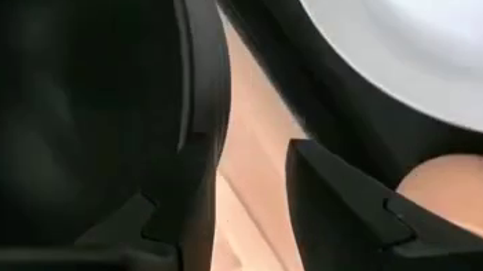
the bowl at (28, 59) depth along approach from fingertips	9 cm.
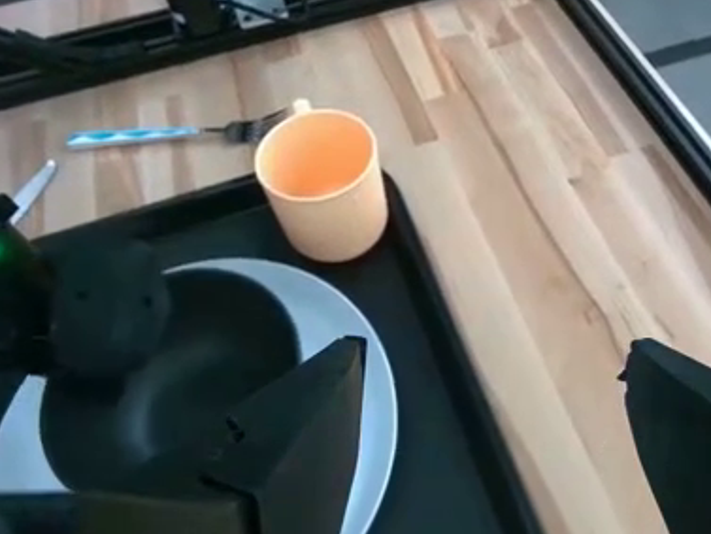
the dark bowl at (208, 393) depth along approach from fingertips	27 cm.
